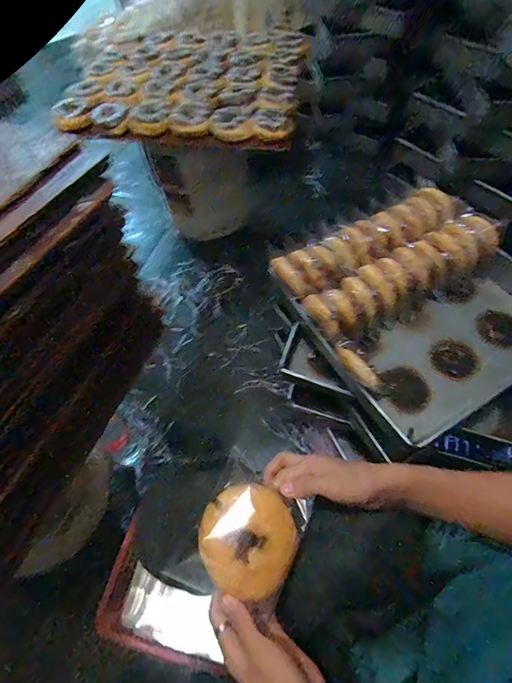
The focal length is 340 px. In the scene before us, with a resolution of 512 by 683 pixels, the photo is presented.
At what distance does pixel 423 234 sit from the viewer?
653mm

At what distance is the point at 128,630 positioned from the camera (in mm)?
583

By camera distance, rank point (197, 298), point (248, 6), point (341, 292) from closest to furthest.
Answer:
point (341, 292) < point (197, 298) < point (248, 6)

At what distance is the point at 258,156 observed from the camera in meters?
0.80

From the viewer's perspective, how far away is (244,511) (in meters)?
0.34

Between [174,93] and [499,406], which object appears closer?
[499,406]

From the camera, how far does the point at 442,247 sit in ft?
2.01

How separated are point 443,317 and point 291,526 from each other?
0.54 metres

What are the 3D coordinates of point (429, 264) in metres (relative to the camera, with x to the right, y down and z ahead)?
(0.308, -0.136, 0.607)

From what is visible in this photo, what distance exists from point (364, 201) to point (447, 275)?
22.9 centimetres

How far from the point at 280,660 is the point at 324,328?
0.41 m

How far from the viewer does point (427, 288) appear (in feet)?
2.11

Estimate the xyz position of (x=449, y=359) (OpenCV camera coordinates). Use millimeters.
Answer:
(345, 32, 611)

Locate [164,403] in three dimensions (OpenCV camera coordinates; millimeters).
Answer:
(-229, 154, 857)

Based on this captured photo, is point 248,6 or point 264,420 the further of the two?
point 248,6

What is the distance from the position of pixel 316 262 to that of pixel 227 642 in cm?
51.6

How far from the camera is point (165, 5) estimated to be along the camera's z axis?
76.00 inches

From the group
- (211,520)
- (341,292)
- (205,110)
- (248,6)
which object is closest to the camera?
(211,520)

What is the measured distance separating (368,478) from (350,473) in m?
0.02

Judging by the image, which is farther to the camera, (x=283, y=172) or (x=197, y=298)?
(x=197, y=298)

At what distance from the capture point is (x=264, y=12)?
142.4cm

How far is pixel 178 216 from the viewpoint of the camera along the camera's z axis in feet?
3.56

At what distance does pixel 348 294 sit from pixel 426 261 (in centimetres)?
16.0
